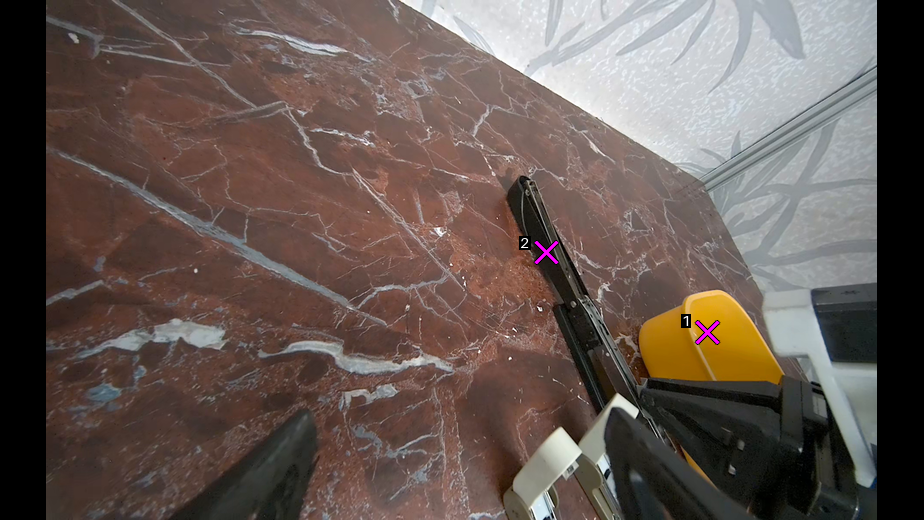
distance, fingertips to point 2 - 9.4 in
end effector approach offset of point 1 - 9.5 in
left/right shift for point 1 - right 13.2 in
